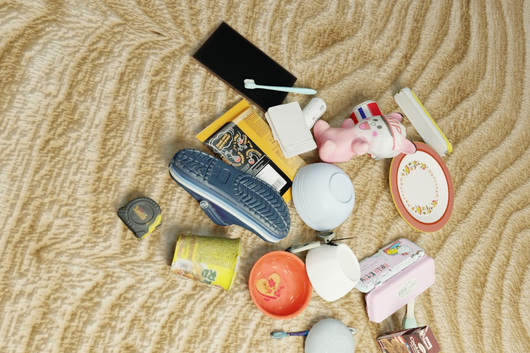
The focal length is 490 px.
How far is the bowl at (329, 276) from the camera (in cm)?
96.6
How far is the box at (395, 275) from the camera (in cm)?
106.7
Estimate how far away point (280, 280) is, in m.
0.91
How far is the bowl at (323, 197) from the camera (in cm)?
102.3
